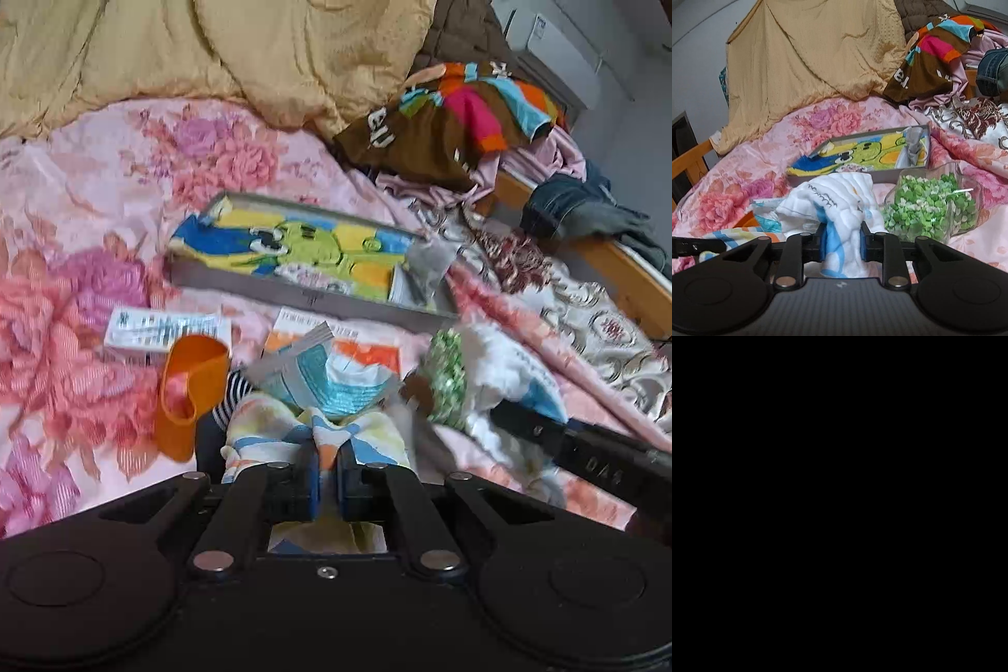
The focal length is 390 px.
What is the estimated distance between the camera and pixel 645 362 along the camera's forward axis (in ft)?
1.475

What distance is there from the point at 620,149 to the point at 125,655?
133.71 inches

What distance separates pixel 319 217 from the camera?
640 millimetres

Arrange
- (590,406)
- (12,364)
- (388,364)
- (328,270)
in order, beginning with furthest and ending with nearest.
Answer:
1. (328,270)
2. (590,406)
3. (388,364)
4. (12,364)

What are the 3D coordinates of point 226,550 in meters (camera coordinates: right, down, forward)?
(-0.019, 0.037, 0.059)

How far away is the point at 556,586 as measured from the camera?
0.045 metres

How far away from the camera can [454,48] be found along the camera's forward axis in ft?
2.535

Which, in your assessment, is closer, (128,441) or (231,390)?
(128,441)

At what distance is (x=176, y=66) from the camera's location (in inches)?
25.35

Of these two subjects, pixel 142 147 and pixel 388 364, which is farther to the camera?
pixel 142 147

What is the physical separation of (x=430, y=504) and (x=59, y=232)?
49.3cm

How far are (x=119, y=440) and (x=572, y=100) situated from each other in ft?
8.206

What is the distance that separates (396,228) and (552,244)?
0.293 metres

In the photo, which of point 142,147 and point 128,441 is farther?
point 142,147

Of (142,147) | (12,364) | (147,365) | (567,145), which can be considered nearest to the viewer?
(12,364)

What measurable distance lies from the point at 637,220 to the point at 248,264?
737 millimetres

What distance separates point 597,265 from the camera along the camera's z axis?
1.905ft

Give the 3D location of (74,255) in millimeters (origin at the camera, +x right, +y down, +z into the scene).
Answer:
(-280, -91, 341)

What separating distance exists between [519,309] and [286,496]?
50.7 centimetres

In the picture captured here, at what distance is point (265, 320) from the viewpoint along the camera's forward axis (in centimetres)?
41.3

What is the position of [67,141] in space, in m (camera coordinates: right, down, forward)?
(-0.492, -0.369, 0.521)

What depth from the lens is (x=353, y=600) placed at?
0.049 meters

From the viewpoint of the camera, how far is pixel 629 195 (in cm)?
215.5
